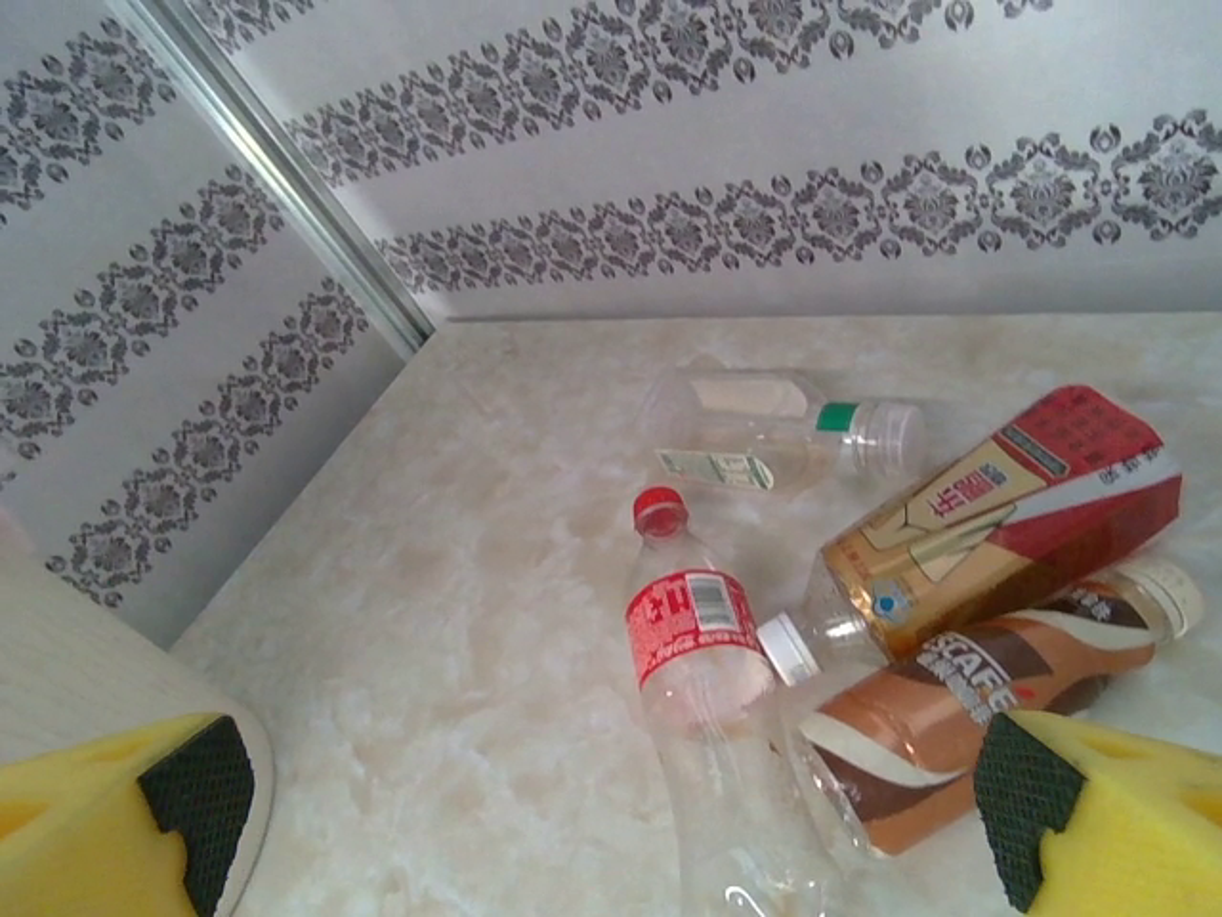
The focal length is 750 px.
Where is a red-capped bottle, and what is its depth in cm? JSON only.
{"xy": [684, 640], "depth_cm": 33.7}
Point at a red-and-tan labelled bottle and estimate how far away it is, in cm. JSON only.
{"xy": [1003, 509], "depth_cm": 30.5}
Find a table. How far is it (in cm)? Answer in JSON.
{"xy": [419, 633], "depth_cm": 51.2}
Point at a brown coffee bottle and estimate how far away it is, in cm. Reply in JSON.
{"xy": [976, 698], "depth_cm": 27.0}
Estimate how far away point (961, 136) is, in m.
0.408
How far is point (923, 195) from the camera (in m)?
0.446
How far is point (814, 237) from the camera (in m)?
0.507
